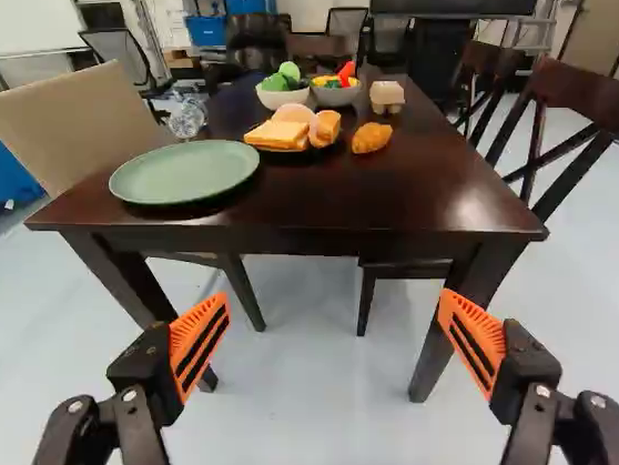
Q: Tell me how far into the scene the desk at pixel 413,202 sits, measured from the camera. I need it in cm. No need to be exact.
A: 40cm.
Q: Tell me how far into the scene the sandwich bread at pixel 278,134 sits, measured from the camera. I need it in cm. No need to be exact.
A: 55cm.
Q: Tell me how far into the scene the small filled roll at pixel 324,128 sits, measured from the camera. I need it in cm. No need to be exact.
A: 54cm.
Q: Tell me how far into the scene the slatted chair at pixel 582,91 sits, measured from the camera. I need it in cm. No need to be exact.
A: 50cm.
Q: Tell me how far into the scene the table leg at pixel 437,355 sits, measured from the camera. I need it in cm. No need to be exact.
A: 58cm.
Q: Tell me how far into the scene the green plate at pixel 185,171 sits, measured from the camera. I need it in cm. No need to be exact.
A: 51cm.
